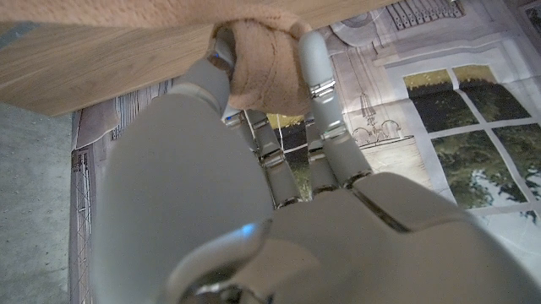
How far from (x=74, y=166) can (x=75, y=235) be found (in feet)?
0.734

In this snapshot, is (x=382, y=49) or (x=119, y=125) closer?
(x=382, y=49)

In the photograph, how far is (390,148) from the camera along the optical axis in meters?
0.341

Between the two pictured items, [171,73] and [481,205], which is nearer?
[481,205]

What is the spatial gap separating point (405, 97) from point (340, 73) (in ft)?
0.448

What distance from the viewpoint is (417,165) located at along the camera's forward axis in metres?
0.323

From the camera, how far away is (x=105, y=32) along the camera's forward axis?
1.446 feet

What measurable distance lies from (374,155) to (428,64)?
0.703 feet

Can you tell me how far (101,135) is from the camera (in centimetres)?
68.7

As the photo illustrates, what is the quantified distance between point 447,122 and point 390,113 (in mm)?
88

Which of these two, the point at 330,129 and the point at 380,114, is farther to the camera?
the point at 380,114

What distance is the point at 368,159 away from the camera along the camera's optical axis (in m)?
0.349

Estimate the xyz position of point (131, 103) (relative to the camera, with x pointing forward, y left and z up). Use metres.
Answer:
(0.682, 0.490, 0.178)

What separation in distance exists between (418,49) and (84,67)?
2.768 feet

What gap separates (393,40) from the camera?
0.419 m

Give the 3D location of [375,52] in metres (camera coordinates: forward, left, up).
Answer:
(0.419, -0.243, 0.213)

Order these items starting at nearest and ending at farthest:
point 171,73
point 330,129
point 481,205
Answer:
point 330,129, point 481,205, point 171,73

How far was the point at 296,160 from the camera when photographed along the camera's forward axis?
402 millimetres

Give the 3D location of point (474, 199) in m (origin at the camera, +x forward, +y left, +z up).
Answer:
(0.287, -0.318, -0.060)

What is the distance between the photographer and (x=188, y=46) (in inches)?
19.80

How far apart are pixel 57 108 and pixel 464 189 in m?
1.175

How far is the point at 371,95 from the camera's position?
38.2 cm

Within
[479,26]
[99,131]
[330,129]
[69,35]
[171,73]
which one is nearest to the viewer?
[330,129]
